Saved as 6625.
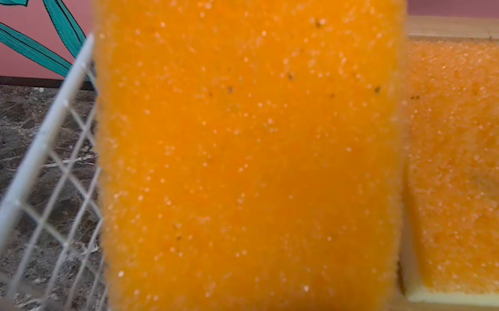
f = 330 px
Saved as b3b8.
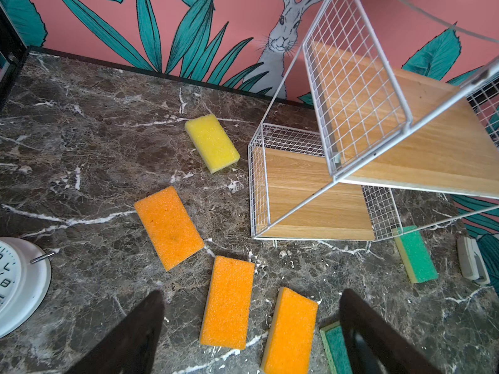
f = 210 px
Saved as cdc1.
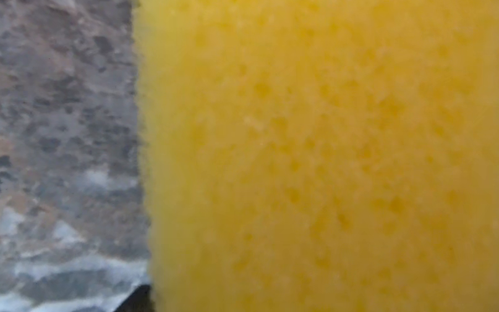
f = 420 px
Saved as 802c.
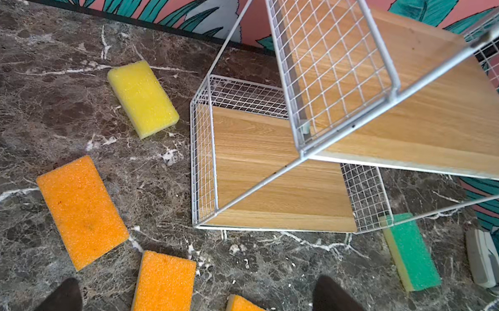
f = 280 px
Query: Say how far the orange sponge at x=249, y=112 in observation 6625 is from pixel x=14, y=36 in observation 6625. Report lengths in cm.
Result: ~56.2 cm
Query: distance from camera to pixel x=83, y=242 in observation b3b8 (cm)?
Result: It's about 32.1 cm away.
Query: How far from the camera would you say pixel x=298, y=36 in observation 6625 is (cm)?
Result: Approximately 6.7 cm.
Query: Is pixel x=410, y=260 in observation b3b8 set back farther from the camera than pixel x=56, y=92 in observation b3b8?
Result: yes
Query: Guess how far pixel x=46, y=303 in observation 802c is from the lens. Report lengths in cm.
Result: Its depth is about 7.4 cm.
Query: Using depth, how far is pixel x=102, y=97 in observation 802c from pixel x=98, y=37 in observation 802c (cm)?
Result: Somewhere around 11.5 cm.
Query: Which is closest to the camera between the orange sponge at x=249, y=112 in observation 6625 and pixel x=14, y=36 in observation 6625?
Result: I'd say the orange sponge at x=249, y=112 in observation 6625.
